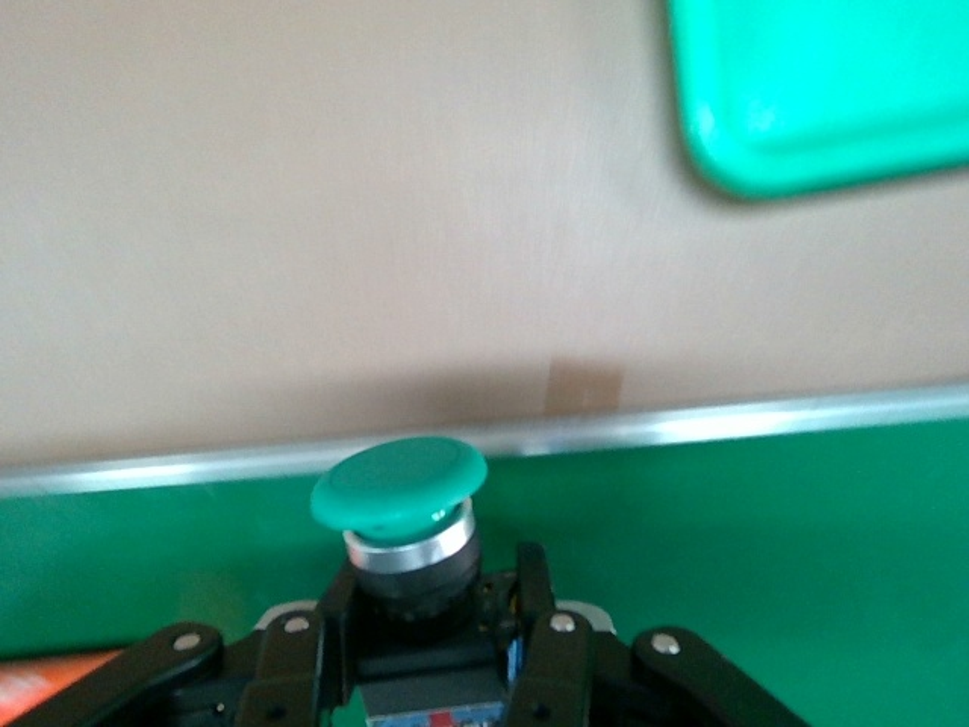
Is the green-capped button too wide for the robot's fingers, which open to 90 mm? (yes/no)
No
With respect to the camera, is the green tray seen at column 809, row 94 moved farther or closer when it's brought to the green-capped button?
Closer
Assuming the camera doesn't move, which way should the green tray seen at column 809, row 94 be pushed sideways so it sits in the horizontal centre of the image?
Left
